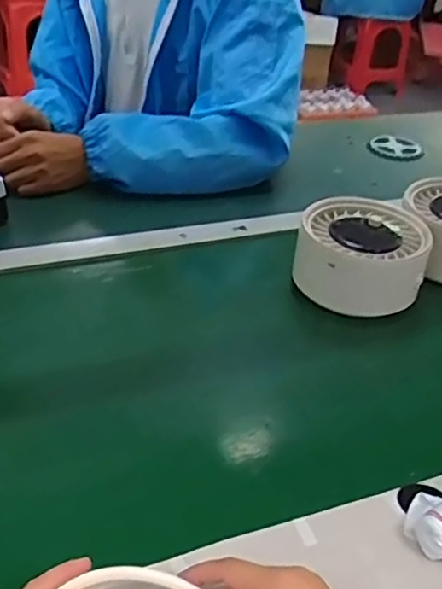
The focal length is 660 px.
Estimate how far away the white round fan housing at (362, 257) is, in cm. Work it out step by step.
Opposite edges: (293, 257), (429, 257)
Physical size: about 14.8 cm
Apparent size = 429 - 293 = 136 px
Depth = focal length * physical size / apparent size = 660 * 14.8 / 136 = 71.8 cm
